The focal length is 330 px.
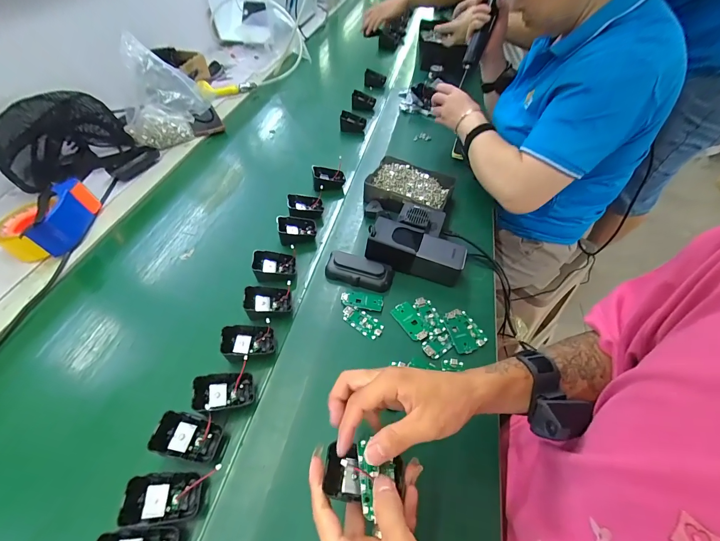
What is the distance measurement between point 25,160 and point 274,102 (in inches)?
27.79

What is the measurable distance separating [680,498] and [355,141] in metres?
0.853

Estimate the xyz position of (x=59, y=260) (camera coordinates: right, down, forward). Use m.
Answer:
(-0.516, -0.017, 0.566)

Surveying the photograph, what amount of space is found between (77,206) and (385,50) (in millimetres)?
1211

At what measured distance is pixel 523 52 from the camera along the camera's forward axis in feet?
3.492

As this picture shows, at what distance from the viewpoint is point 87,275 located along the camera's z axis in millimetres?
633

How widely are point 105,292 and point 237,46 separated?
40.29 inches

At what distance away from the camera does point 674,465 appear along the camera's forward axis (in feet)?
0.668

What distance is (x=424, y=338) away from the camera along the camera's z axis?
0.479m

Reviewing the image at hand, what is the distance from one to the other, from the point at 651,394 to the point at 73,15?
1.699 metres

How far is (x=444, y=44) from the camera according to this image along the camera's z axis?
1.081 meters

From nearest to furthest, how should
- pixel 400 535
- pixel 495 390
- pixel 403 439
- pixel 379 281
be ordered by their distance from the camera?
pixel 400 535 → pixel 403 439 → pixel 495 390 → pixel 379 281

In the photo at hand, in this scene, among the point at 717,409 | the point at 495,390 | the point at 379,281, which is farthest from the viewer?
the point at 379,281

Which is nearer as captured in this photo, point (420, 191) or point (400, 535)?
point (400, 535)

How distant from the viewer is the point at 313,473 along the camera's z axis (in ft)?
0.952

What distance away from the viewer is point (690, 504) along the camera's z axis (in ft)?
0.623

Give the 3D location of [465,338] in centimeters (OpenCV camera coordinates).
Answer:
(15.5, 10.0, 48.2)

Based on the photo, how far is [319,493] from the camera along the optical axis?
0.274m

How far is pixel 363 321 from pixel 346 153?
0.581 m

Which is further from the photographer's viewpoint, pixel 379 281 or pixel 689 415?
pixel 379 281

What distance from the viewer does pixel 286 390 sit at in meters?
0.420

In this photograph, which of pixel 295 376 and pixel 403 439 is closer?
pixel 403 439

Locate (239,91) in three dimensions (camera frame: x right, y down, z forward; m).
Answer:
(-0.365, -0.542, 1.001)
